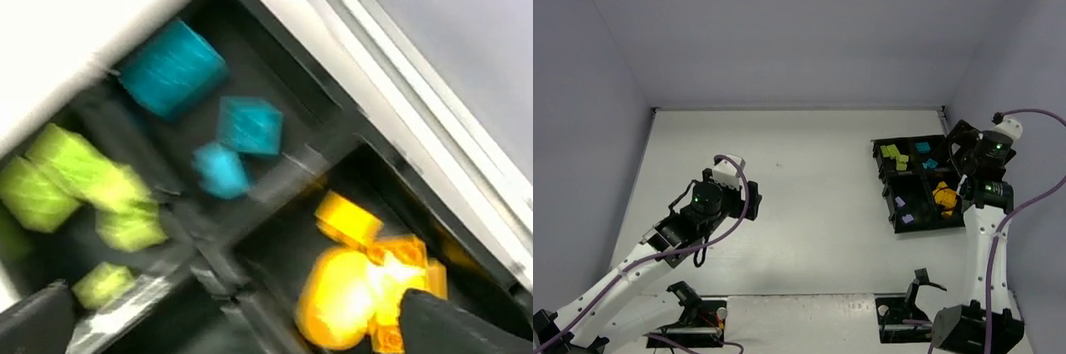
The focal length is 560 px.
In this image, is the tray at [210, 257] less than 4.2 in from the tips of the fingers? no
